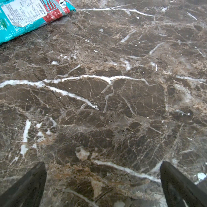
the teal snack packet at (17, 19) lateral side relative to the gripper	left
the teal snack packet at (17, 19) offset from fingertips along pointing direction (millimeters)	161
